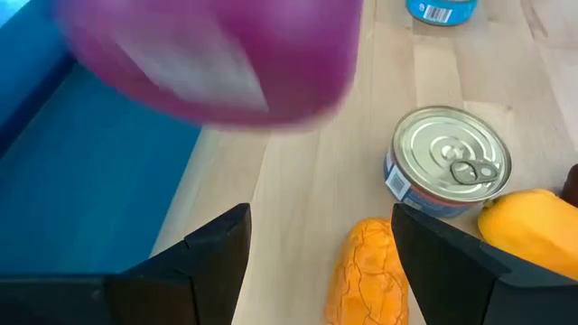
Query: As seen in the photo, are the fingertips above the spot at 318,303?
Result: yes
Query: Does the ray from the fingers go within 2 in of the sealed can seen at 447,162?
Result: no
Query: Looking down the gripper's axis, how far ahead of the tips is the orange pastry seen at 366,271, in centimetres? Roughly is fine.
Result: ~5 cm
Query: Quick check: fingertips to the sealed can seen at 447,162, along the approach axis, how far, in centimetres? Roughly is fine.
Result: ~11 cm
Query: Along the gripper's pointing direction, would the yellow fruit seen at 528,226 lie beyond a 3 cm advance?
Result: yes
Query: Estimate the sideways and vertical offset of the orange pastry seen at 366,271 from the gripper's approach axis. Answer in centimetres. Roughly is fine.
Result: right 3 cm, down 6 cm
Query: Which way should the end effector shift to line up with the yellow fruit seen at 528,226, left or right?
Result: right
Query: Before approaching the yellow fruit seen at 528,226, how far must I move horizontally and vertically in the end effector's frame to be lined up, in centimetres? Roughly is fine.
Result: right 15 cm, down 5 cm
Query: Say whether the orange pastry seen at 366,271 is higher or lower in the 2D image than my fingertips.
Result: lower
